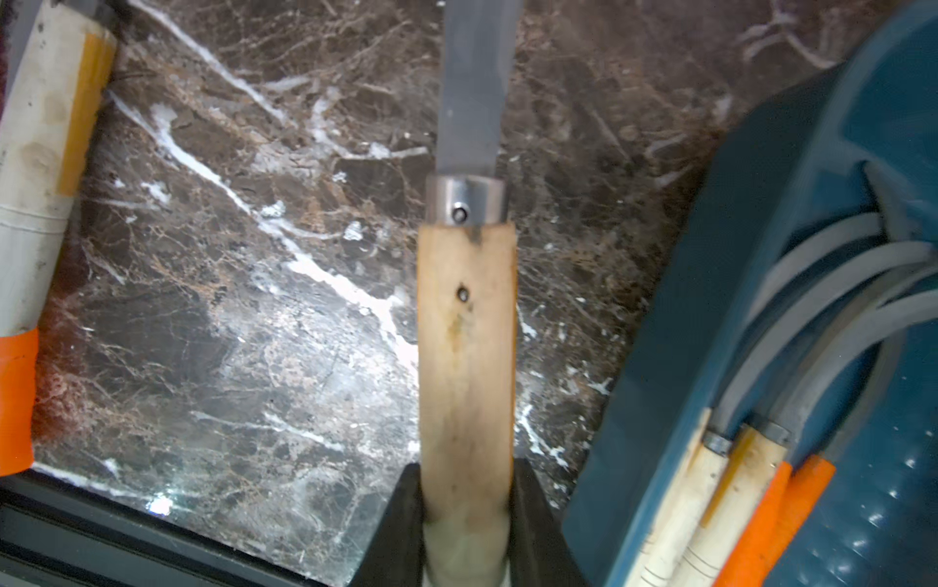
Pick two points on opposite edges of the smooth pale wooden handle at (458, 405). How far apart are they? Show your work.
Real size ≈ 2.0 cm
Edges: (419, 405), (513, 405)
Size in pixels = 513 - 419 = 94 px
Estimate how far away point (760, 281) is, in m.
0.114
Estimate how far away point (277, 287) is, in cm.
17.1
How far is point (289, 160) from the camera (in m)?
0.161
